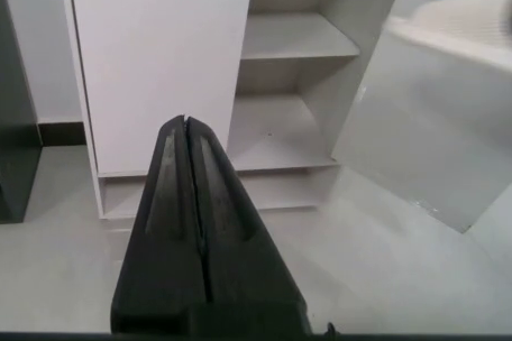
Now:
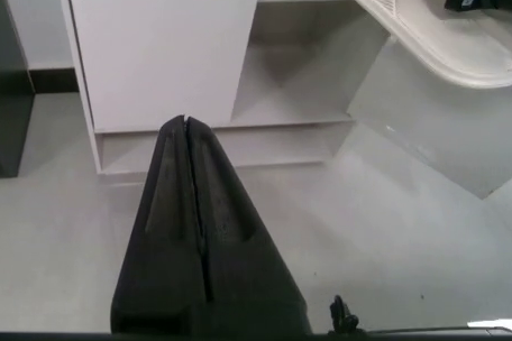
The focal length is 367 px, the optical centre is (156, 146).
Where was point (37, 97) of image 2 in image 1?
[44, 149]
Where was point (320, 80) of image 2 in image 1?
[306, 129]
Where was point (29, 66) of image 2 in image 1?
[38, 120]
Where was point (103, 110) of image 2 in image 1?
[107, 155]
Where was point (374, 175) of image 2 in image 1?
[365, 219]
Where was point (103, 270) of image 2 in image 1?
[104, 312]
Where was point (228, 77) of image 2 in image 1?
[220, 124]
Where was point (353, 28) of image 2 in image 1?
[330, 82]
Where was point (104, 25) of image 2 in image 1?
[110, 77]
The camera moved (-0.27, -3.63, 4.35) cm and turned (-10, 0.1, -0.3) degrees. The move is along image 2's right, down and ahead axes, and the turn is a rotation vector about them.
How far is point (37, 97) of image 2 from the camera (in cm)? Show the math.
Match in image 1: (44, 149)
Lens distortion: small
Corrected for the turn = (44, 149) rotated by (10, -0.1, 0.3) degrees = (42, 84)
Parallax in y = 84 - 97 = -13 px
Pixels from centre = 84 - 146 = -62 px
Depth = (focal length * move down - pixels from centre * move ahead) / parallax = (367 * (-3.63) - (-62) * 4.35) / (-13) = (-1332.21 - (-269.7)) / (-13) = -1062.51 / (-13) = 81.7 cm
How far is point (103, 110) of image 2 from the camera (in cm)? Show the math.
Match in image 1: (107, 155)
Lens distortion: small
Corrected for the turn = (107, 155) rotated by (10, -0.1, 0.3) degrees = (106, 90)
Parallax in y = 90 - 110 = -20 px
Pixels from centre = 90 - 146 = -56 px
Depth = (focal length * move down - pixels from centre * move ahead) / parallax = (367 * (-3.63) - (-56) * 4.35) / (-20) = (-1332.21 - (-243.6)) / (-20) = -1088.61 / (-20) = 54.4 cm
